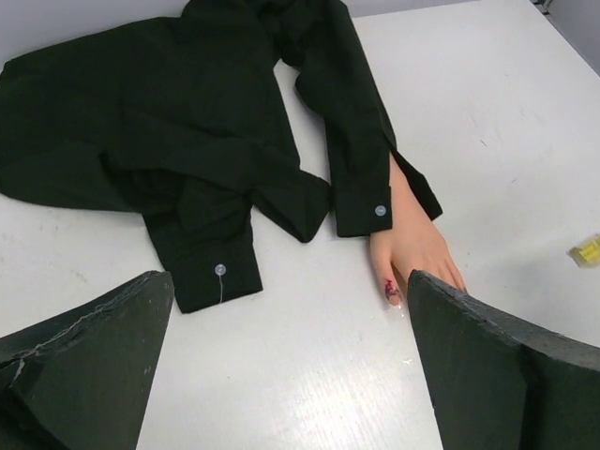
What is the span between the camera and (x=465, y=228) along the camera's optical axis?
0.510 m

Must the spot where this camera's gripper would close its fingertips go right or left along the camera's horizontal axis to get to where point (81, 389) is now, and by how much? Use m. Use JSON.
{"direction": "left", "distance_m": 0.043}

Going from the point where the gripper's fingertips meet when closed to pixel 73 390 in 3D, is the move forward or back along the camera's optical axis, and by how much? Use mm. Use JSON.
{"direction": "back", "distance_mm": 66}

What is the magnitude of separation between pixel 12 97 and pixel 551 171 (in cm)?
70.9

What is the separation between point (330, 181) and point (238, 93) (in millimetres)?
155

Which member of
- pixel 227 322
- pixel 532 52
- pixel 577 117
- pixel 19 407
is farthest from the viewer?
pixel 532 52

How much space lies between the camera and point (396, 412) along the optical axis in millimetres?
400

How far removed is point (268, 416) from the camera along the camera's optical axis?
0.382 metres

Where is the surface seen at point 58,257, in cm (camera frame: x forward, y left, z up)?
(42.0, 25.5, -3.4)

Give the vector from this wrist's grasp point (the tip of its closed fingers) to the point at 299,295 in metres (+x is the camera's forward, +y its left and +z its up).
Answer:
(0.291, -0.003, -0.056)

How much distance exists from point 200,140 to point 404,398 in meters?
0.353

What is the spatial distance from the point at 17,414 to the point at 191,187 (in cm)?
37.8

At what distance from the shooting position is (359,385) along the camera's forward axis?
1.335ft

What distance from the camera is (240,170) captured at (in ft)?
1.471

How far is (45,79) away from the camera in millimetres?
493

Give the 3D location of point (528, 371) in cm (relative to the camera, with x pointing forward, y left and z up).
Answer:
(7.4, -4.2, -2.7)

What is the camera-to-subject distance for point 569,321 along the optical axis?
47.2 cm

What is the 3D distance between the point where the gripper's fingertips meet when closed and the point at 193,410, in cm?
29.0

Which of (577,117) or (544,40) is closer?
(577,117)

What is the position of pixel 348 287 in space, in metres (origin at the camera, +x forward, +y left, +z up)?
(0.452, -0.053, -0.069)

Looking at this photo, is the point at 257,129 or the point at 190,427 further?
the point at 257,129

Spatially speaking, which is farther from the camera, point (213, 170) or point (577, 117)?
point (577, 117)

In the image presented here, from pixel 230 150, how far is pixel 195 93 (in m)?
0.103

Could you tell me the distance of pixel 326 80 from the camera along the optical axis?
526 mm

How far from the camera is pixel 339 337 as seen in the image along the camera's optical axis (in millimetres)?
426

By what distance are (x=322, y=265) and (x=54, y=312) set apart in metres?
0.279

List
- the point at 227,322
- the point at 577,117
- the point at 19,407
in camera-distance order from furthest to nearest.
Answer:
the point at 577,117
the point at 227,322
the point at 19,407
